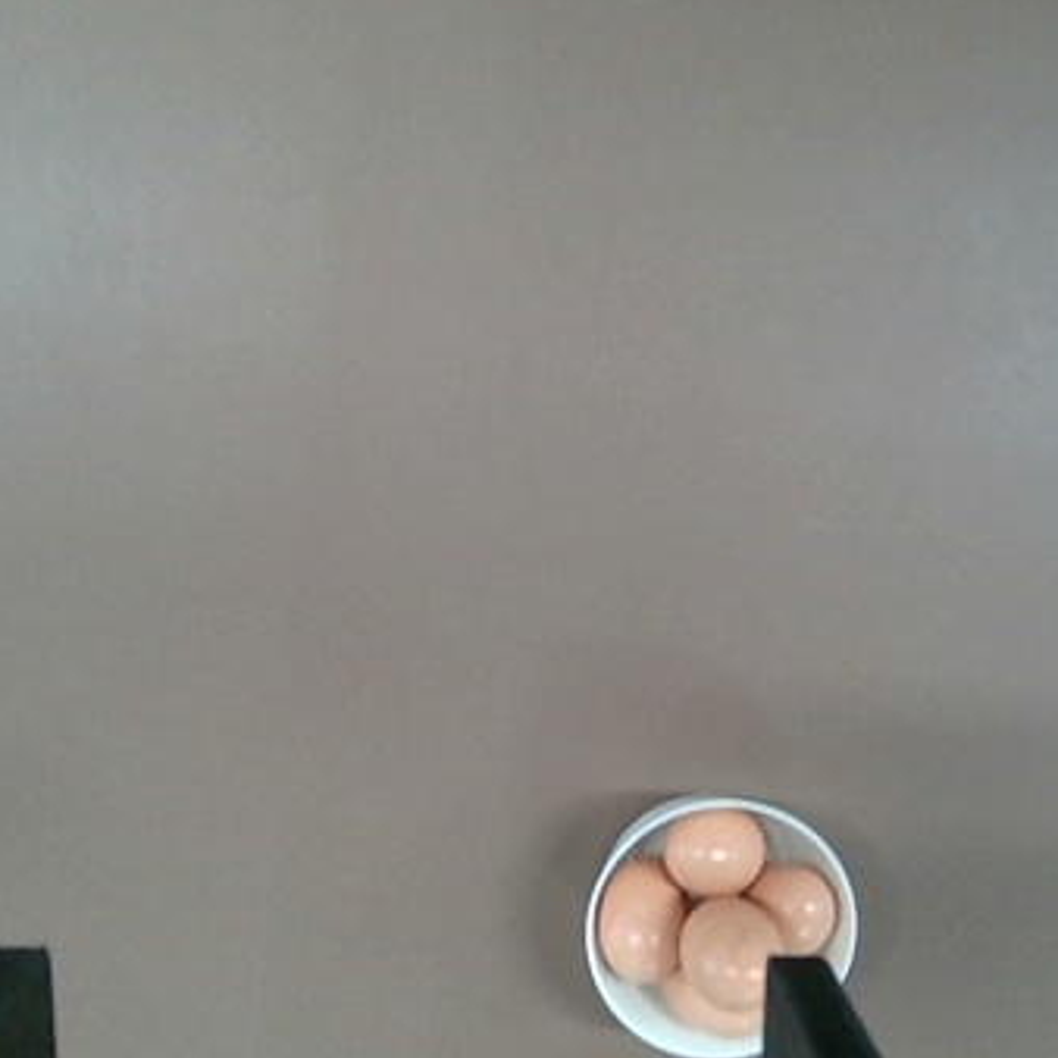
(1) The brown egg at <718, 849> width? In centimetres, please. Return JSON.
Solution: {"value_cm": 4}
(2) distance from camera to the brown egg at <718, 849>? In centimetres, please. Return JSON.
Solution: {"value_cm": 52}
